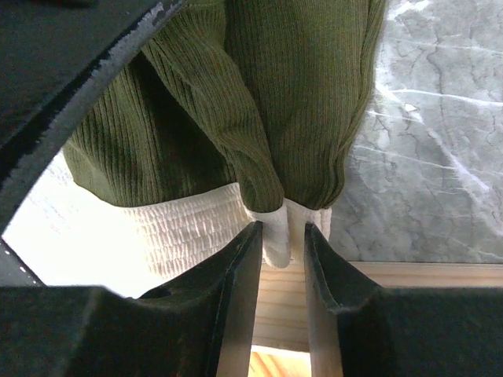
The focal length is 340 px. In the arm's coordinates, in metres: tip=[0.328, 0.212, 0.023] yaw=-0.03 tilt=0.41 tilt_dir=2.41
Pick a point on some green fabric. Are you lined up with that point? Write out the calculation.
Green fabric: at (215, 115)
Where the gripper would land: (282, 227)
Offset right in the picture ≈ -0.019 m
Offset up in the picture ≈ 0.054 m
Picture right, in the arm's axes = (cos(yaw), sin(yaw)) = (cos(-0.03), sin(-0.03)) = (1.000, -0.030)
Picture up, in the arm's axes = (-sin(yaw), cos(yaw)) = (0.030, 1.000)
Move = offset right · picture right + offset up · picture up = -0.019 · (1.000, -0.030) + 0.054 · (0.030, 1.000) = (-0.017, 0.055) m
Target = tip + move = (0.328, 0.212) + (-0.017, 0.055) = (0.311, 0.267) m
Distance to move = √((-0.017)² + 0.055²) = 0.058 m
Lined up (within 0.02 m)? 0.058 ≥ 0.02, so no
